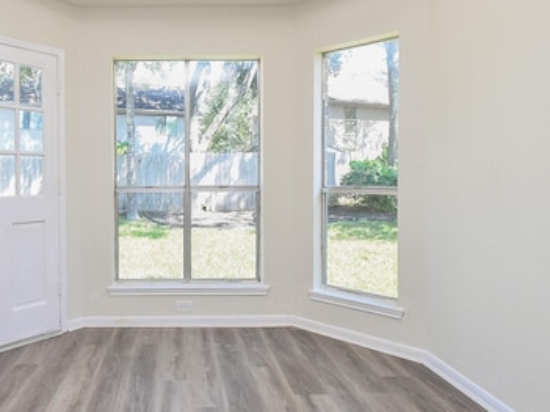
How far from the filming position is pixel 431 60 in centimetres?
283

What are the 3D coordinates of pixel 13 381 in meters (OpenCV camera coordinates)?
(-1.50, 1.01, 2.28)

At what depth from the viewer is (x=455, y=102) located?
2.66 meters

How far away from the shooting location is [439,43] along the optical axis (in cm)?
275

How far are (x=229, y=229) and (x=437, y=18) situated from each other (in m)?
2.04

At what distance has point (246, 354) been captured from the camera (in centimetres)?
290

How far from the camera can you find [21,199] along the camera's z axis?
268 centimetres

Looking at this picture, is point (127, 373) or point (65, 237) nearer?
point (127, 373)

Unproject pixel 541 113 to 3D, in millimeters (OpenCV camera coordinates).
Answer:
(1125, -418, 2103)

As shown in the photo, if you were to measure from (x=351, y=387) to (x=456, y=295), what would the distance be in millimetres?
792

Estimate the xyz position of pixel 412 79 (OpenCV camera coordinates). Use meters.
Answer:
(0.86, -0.83, 2.93)

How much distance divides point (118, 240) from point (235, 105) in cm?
145

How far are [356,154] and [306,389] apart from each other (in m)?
1.64

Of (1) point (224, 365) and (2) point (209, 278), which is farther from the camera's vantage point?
(2) point (209, 278)

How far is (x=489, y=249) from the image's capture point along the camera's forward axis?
2.46 metres

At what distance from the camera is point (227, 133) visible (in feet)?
11.2

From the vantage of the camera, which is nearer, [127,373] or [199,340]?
[127,373]

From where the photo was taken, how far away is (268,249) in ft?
11.3

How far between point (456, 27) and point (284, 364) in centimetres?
223

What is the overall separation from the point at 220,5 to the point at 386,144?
1.61 meters

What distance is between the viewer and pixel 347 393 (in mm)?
2514
